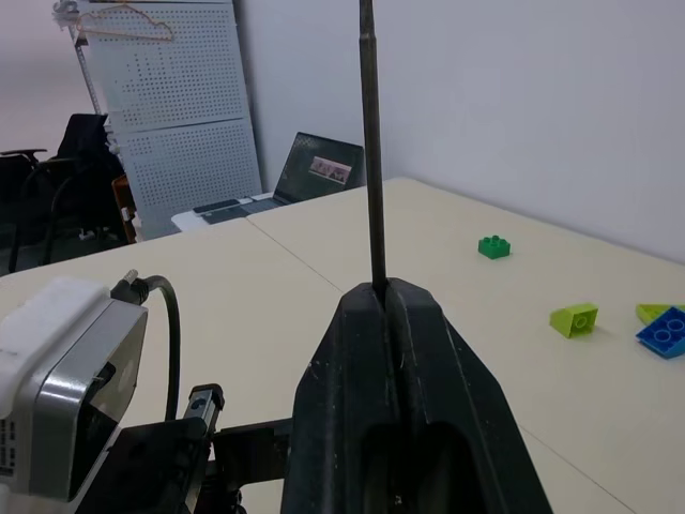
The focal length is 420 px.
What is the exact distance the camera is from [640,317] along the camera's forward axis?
44.8 cm

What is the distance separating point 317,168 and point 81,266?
66.6 cm

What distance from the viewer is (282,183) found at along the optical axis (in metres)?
1.28

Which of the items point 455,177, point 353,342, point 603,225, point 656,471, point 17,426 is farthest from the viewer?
point 455,177

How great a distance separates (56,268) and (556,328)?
0.71 m

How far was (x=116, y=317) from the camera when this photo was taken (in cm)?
12.0

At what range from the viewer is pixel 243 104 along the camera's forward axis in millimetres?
1462

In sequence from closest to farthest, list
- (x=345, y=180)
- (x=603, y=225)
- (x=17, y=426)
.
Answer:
(x=17, y=426) → (x=603, y=225) → (x=345, y=180)

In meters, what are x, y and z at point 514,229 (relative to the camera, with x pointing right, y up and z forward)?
(0.283, 0.043, 0.676)

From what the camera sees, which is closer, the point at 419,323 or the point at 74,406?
the point at 419,323

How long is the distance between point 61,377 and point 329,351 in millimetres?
68

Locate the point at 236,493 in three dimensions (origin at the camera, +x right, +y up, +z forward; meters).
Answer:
(-0.042, -0.097, 0.172)

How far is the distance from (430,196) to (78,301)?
76.9 cm

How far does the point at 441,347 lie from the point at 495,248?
560 mm

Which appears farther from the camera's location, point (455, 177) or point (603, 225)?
point (455, 177)

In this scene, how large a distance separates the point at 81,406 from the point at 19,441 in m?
0.02

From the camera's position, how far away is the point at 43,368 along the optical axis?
3.81 inches

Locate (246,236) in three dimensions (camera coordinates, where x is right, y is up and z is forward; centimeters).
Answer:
(-15.6, 3.5, 72.1)

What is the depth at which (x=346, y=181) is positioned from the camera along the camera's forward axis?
1.07m

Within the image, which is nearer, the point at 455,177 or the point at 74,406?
the point at 74,406

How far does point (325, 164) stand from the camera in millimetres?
1139

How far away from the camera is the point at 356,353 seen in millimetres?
68

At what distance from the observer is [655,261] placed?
22.00 inches
